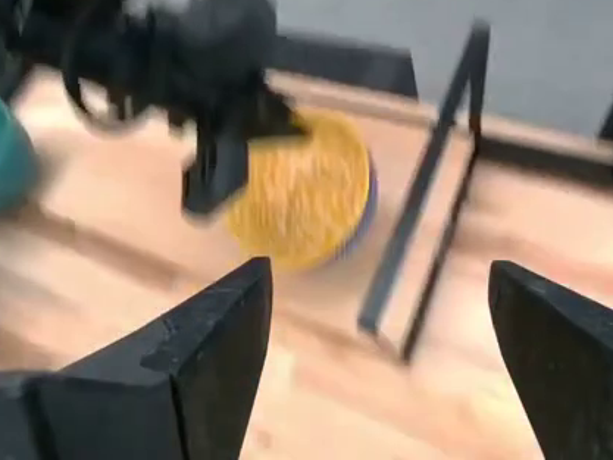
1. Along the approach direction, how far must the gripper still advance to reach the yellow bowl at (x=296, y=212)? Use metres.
Around 0.244 metres
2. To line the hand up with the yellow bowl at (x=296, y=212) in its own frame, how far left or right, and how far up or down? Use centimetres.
4.1 centimetres to the left; 8.4 centimetres down
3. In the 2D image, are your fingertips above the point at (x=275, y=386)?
Yes
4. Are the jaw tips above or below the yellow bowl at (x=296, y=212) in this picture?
Below
